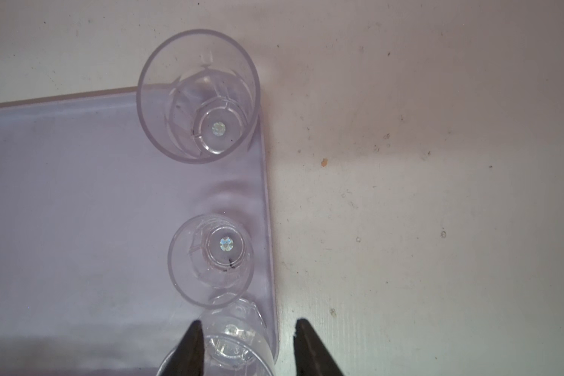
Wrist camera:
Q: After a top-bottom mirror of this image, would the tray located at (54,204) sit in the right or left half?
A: left
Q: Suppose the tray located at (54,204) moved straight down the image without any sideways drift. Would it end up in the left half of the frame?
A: yes
